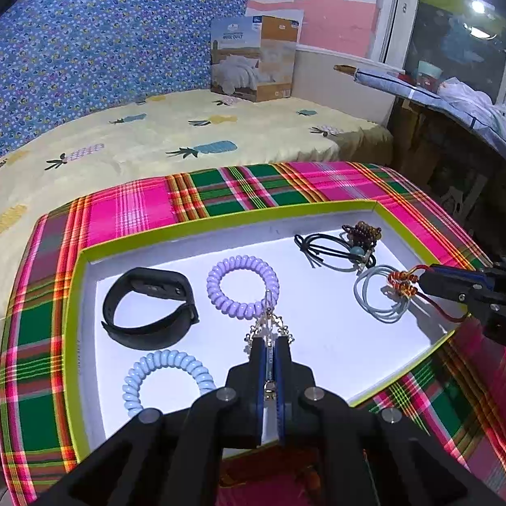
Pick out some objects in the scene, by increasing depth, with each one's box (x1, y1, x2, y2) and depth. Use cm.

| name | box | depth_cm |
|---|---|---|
| blue spiral hair tie | [122, 349, 216, 417] | 13.0 |
| black fitness band | [102, 267, 199, 350] | 13.6 |
| purple spiral hair tie | [207, 255, 279, 320] | 16.4 |
| black cord bracelet | [294, 233, 376, 272] | 21.8 |

